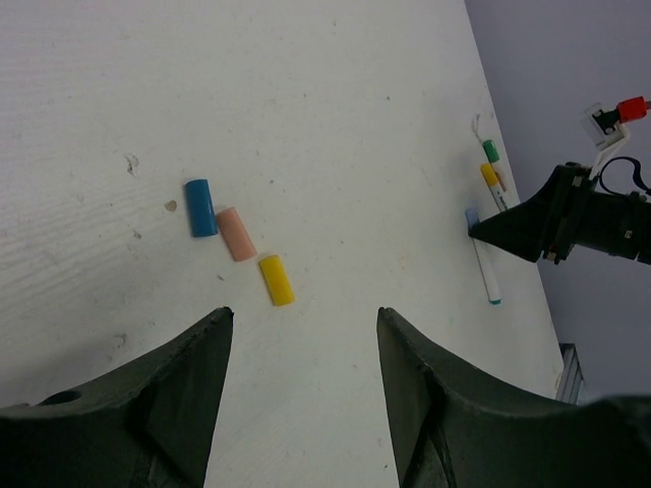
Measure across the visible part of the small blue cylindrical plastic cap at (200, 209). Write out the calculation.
Real size ~ 3.0 cm
Edges: (195, 180), (205, 236)
Apparent size = sqrt((205 - 195)**2 + (236 - 180)**2) = 57 px
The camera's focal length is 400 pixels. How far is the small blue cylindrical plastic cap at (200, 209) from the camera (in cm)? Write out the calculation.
Depth = focal length * real size / apparent size = 400 * 3.0 / 57 = 21.1 cm
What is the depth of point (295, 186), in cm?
27.3
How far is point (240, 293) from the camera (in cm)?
23.1
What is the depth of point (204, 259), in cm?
21.7
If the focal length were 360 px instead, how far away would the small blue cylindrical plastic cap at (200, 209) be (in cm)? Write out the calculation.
Depth = focal length * real size / apparent size = 360 * 3.0 / 57 = 18.9 cm
